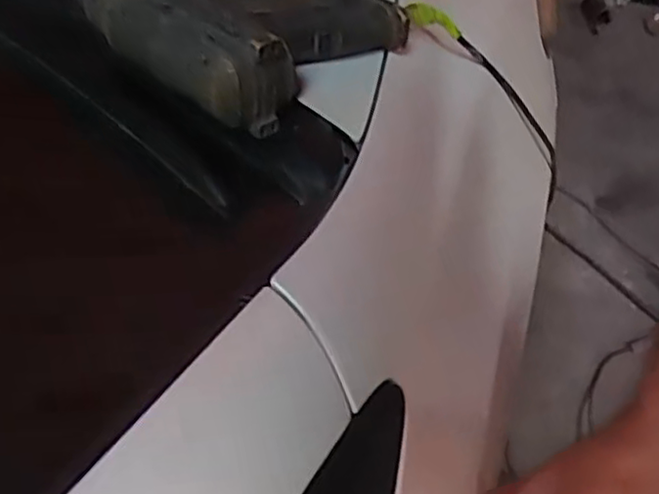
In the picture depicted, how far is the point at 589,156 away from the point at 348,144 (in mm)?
1241

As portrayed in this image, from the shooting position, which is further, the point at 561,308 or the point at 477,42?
the point at 561,308

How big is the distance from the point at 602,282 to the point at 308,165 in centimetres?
121.3

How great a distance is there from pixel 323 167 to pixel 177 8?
0.159 metres

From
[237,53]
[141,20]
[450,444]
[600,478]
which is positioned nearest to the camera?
[600,478]

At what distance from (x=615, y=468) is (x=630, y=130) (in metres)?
1.563

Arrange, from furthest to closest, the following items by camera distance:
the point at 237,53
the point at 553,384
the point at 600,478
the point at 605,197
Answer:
the point at 605,197 > the point at 553,384 > the point at 237,53 > the point at 600,478

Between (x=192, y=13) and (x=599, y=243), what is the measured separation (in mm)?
1301

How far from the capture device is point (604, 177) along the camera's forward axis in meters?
1.618

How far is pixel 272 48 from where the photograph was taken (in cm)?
48.5

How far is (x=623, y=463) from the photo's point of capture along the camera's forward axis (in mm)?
275

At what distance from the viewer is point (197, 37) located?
0.494m

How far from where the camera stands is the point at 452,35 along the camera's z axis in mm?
664

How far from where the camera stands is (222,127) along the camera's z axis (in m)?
0.510

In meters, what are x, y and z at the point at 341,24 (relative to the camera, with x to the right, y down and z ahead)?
(0.010, -0.184, 0.580)

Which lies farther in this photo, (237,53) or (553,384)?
(553,384)

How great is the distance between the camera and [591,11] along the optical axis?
1.979 m

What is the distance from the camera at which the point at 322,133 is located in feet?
1.715

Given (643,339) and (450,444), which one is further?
(643,339)

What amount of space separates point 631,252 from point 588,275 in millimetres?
141

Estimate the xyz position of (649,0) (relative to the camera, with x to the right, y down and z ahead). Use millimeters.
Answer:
(936, -723, 1997)

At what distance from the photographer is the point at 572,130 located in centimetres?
157.4

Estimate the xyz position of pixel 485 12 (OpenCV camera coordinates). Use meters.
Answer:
(0.270, -0.408, 1.200)
